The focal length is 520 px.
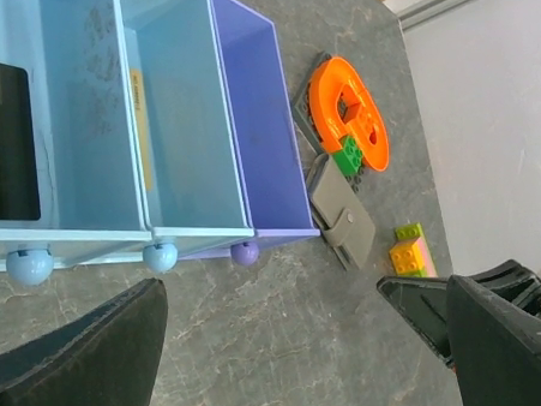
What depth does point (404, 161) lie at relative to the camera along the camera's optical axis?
0.753 metres

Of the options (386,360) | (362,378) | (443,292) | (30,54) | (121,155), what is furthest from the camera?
(386,360)

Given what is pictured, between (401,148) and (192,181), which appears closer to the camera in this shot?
(192,181)

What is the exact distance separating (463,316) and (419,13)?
88.9 centimetres

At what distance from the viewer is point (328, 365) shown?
0.466 m

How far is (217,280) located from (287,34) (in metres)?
0.303

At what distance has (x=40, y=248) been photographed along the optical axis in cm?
23.2

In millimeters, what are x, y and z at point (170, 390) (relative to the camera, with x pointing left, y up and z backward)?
(62, -118, -326)

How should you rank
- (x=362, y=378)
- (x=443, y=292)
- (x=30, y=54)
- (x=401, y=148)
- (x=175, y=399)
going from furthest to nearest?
(x=401, y=148) → (x=362, y=378) → (x=443, y=292) → (x=175, y=399) → (x=30, y=54)

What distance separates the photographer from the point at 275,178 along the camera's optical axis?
1.274ft

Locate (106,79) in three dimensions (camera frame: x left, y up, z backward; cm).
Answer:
(8.2, 6.2, -27.1)

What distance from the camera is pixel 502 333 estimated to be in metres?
0.099

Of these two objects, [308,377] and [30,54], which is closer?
[30,54]

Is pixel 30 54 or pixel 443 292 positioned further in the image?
pixel 443 292

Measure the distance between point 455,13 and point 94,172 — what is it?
797 millimetres

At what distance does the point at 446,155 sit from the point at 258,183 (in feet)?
1.836

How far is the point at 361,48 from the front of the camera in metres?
0.727

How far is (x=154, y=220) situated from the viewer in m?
0.343

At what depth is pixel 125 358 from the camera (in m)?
0.117

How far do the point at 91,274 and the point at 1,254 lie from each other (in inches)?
3.03

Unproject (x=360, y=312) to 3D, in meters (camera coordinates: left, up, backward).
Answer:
(-0.095, -0.116, -0.536)

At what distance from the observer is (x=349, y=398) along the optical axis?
48.1 centimetres

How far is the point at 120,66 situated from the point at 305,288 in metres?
0.273
